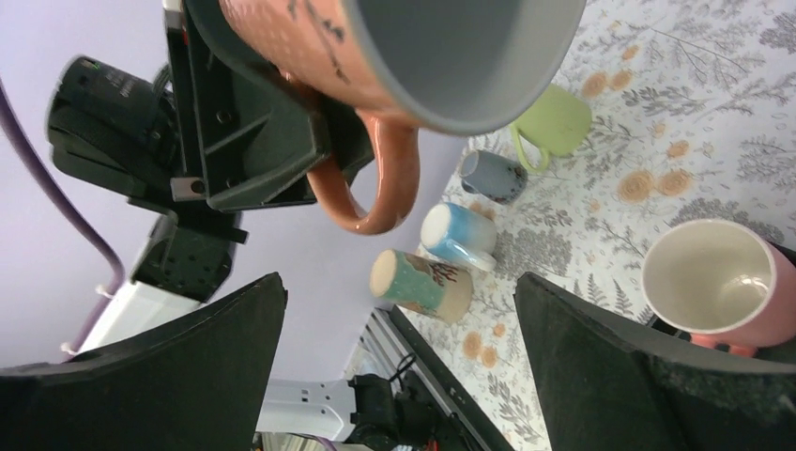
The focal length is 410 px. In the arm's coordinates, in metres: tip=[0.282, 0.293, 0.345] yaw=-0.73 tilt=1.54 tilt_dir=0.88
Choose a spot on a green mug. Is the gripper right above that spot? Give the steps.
Green mug: pixel (554, 124)
Where the gripper would land: (781, 407)
Offset right in the picture ≈ -0.061 m
Offset up in the picture ≈ 0.348 m
Picture right, in the arm's axes = (cos(yaw), sin(yaw)) = (cos(-0.73), sin(-0.73)) = (0.745, -0.667)
Picture up, in the arm's axes = (-sin(yaw), cos(yaw)) = (0.667, 0.745)
Move = offset right × picture right + offset up × picture up = -0.061 × (0.745, -0.667) + 0.348 × (0.667, 0.745) = (0.187, 0.300) m
Goal = tip + move = (0.282, 0.293) + (0.187, 0.300) = (0.469, 0.593) m
Length of the move = √(0.187² + 0.300²) = 0.354 m
Lined up (within 0.02 m)? 0.354 ≥ 0.02, so no
